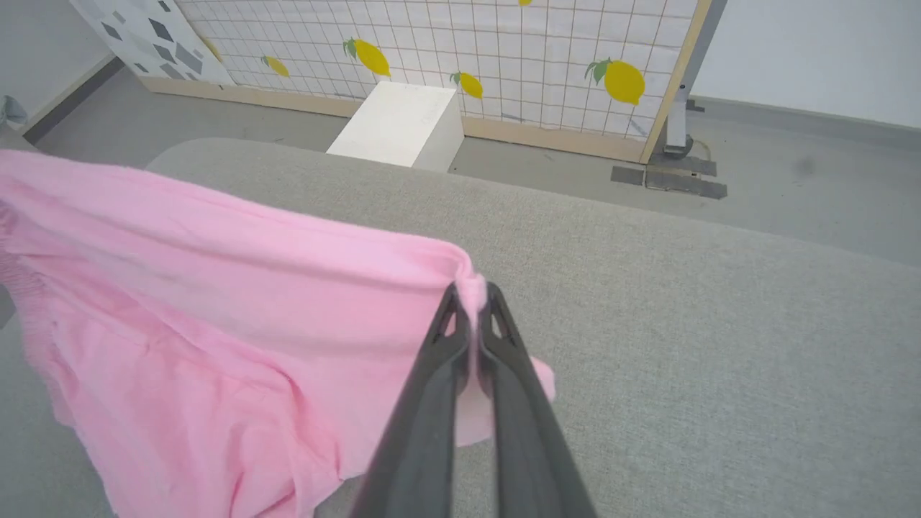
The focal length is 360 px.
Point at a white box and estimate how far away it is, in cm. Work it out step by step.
Pixel: (400, 121)
Edges: (354, 114), (463, 133)
Apparent size = √((463 − 354)² + (133 − 114)²) = 111 px
Real size ≈ 27.4 cm
Depth = focal length × real size / apparent size = 360 × 27.4 / 111 = 88.9 cm
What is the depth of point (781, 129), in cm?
81.6
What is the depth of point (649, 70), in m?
0.657
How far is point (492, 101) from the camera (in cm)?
84.6
